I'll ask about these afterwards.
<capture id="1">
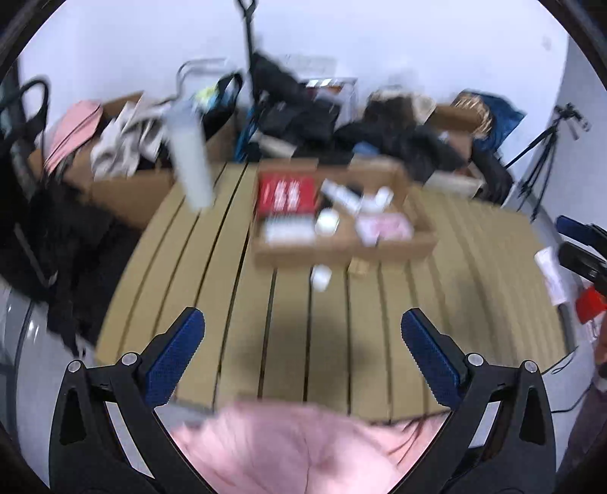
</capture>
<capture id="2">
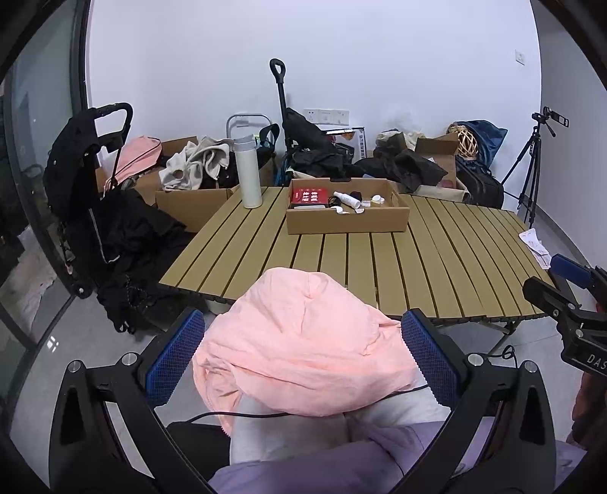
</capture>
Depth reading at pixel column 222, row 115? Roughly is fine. 121cm
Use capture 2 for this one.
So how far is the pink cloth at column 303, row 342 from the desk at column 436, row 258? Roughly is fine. 39cm
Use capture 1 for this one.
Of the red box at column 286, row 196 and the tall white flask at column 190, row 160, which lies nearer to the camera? the tall white flask
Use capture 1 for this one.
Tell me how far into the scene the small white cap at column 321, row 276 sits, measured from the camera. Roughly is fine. 36cm
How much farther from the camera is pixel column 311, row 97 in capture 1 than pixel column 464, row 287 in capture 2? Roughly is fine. 32cm
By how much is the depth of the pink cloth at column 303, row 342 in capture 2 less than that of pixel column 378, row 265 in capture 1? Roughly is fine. 12cm
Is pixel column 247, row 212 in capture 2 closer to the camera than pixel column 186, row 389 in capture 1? no
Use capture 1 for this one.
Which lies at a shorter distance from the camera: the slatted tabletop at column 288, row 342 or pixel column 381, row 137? the slatted tabletop at column 288, row 342
